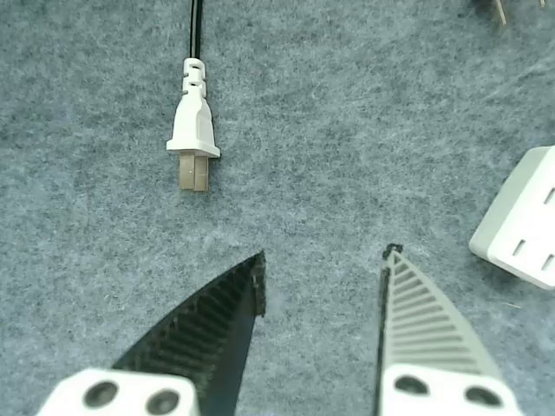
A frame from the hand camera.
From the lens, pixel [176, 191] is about 17.2 centimeters away.
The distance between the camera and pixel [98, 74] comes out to 16.9 centimeters.
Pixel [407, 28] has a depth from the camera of 15.6 centimeters.
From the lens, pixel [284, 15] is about 15.9 centimeters away.
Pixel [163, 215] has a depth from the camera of 17.4 centimeters.
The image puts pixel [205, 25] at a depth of 16.2 centimeters.
